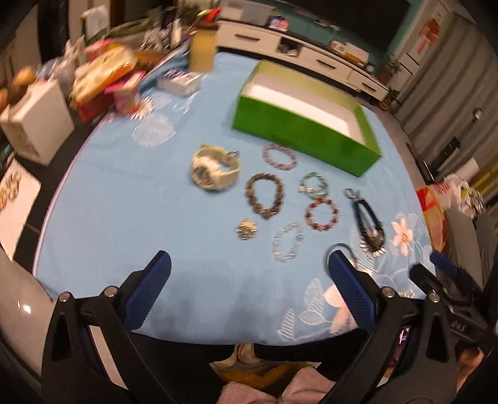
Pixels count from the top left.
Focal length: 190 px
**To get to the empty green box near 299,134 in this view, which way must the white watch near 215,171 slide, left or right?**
Right.

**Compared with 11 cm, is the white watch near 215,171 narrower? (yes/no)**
Yes.

